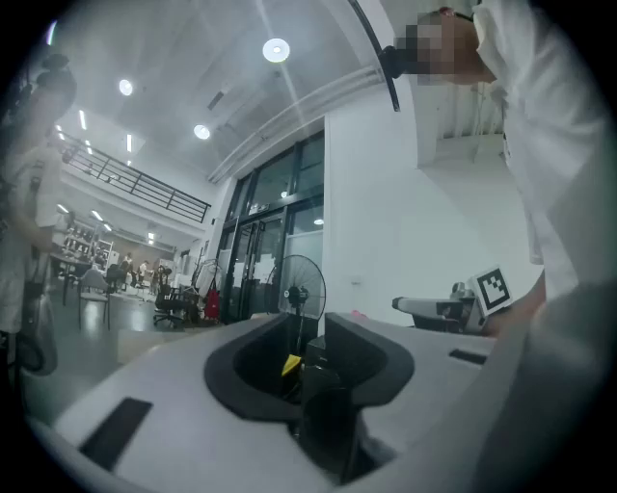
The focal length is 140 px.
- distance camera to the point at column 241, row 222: 3595 mm.
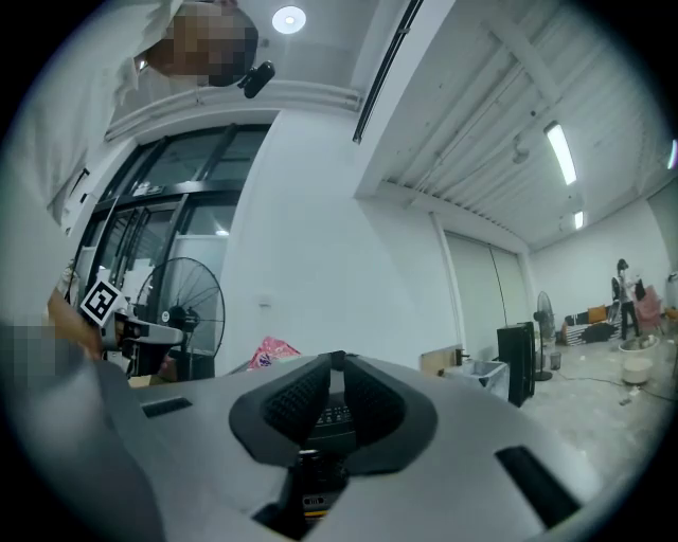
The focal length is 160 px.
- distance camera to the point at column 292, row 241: 1370 mm.
